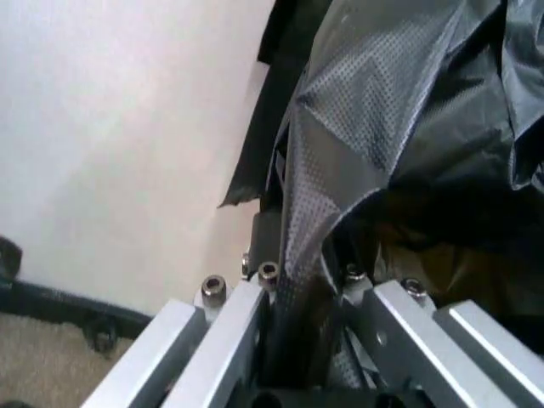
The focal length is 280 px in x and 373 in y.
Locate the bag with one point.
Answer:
[340, 170]

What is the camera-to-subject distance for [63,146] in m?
0.314

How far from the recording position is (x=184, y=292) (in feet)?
1.429

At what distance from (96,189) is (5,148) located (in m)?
0.096

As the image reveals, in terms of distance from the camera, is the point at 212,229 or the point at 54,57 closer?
the point at 54,57

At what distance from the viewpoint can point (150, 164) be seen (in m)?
0.332

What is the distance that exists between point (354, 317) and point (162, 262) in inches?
14.34

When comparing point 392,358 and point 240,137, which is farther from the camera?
point 240,137

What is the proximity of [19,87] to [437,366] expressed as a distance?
1.286ft

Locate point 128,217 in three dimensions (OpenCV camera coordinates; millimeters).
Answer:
(-191, 12, 364)

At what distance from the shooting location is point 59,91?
0.942 feet

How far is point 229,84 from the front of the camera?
0.298m

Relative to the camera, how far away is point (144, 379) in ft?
0.202

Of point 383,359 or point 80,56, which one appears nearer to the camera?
point 383,359

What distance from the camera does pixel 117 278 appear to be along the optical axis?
0.410 m

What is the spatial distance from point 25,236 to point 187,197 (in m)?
0.225

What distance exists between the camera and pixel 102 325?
1.405 ft

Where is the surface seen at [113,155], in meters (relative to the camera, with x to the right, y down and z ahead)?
(-0.188, -0.044, 0.323)
